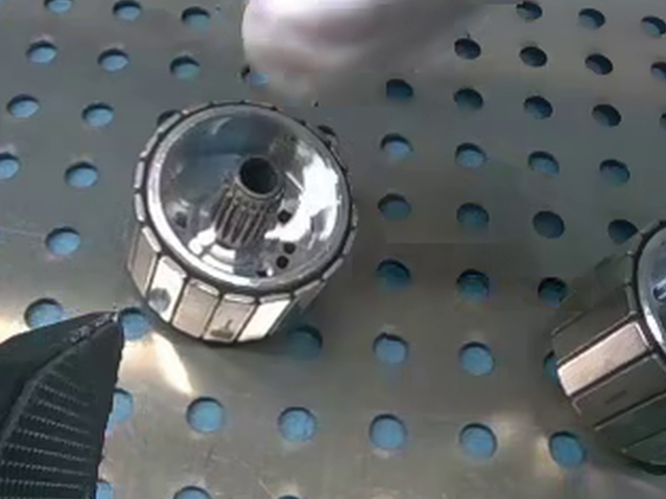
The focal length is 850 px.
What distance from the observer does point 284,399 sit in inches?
7.49

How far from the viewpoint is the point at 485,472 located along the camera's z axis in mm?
189

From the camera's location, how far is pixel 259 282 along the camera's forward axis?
0.175 metres

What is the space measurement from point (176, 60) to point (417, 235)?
0.280 feet

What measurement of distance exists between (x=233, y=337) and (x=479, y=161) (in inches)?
3.51

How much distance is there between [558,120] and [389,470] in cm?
11.8

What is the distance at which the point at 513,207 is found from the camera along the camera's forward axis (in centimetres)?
22.7

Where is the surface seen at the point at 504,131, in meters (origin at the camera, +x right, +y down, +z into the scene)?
(0.049, -0.034, 0.241)

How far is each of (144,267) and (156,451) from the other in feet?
0.131

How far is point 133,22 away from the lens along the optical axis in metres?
0.242

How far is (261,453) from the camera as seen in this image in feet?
0.602

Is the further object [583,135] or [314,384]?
[583,135]

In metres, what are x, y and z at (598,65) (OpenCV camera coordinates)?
(0.083, -0.058, 0.266)

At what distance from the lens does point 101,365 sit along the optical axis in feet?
0.312

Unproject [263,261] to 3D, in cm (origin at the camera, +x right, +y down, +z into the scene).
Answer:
(-1.5, 0.2, 17.6)

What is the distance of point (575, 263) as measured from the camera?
220mm

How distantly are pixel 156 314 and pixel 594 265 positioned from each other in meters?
0.112

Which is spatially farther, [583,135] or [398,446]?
[583,135]

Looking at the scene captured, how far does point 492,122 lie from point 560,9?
0.188 ft

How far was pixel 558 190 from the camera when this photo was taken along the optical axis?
0.232m

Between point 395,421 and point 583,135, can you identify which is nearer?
point 395,421
